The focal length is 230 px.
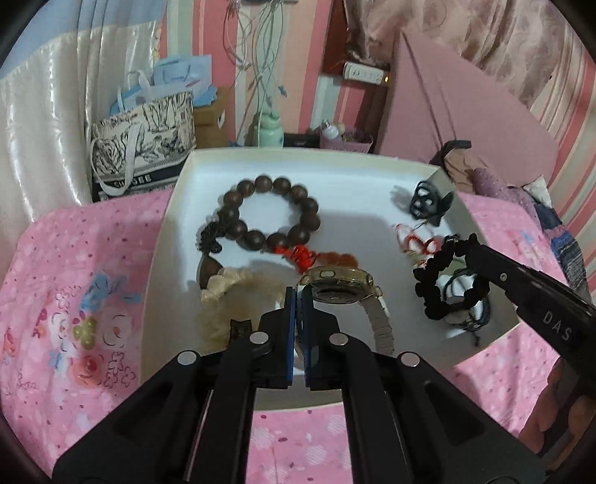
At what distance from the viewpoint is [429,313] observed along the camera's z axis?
0.550ft

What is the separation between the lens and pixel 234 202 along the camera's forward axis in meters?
0.21

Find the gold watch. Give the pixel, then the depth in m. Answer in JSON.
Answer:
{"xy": [337, 285], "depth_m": 0.121}

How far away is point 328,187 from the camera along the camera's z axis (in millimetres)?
260

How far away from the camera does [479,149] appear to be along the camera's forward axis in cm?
81.6

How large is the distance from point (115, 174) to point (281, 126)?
0.58 metres

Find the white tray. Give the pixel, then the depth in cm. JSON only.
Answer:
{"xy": [170, 209], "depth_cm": 17.3}

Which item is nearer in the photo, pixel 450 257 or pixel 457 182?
pixel 450 257

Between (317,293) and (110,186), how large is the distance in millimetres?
469

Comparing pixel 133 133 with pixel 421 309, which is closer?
pixel 421 309

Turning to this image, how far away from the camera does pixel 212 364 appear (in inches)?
2.73

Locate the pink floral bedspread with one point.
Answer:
(75, 283)

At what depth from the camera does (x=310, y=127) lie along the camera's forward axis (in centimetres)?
84.7

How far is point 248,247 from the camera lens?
0.19 metres

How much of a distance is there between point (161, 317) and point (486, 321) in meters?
0.29

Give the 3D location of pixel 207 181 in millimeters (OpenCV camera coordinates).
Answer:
(-101, -62, 240)

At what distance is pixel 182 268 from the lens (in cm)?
17.7

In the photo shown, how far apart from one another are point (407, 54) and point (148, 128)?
0.80 metres

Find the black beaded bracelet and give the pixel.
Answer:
(445, 283)

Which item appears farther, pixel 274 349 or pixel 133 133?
pixel 133 133

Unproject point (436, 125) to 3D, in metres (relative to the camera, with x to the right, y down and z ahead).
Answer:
(0.554, -0.445, 0.718)
